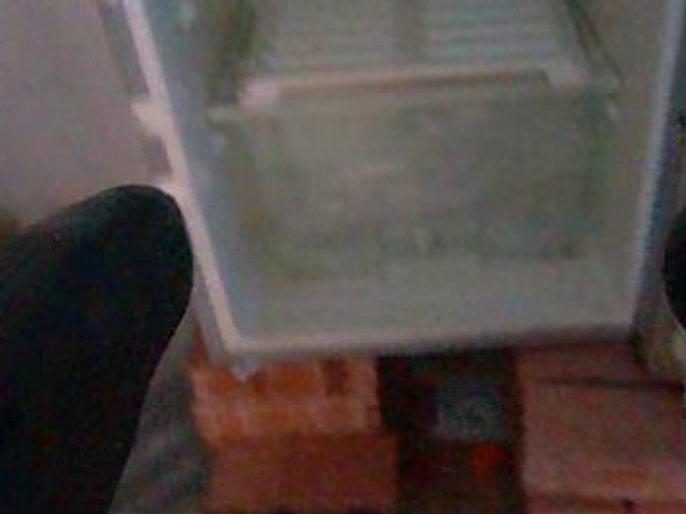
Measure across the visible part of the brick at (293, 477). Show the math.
True span ≈ 20.1 cm
Edge pixels: (213, 477), (396, 477)
Span in pixels = 396 - 213 = 183 px
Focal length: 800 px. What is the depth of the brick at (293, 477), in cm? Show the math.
Depth = focal length × true span / span in pixels = 800 × 20.1 / 183 = 87.9 cm
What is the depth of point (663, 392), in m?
0.767
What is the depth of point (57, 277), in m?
0.076
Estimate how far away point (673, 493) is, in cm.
73.3
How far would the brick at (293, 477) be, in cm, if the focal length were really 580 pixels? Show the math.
Depth = focal length × true span / span in pixels = 580 × 20.1 / 183 = 63.7 cm
